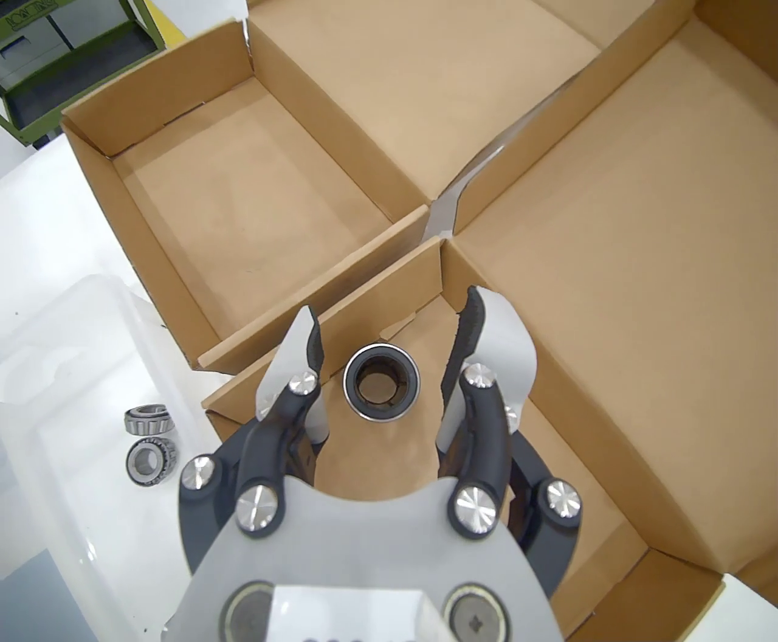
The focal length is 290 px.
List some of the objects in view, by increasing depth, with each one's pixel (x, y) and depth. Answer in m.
black cylindrical bearing: [388, 359], 0.201 m
metal roller bearing: [148, 419], 0.212 m
metal roller bearing: [149, 461], 0.228 m
cardboard box: [430, 84], 0.245 m
cardboard box: [413, 304], 0.252 m
cardboard box: [221, 199], 0.301 m

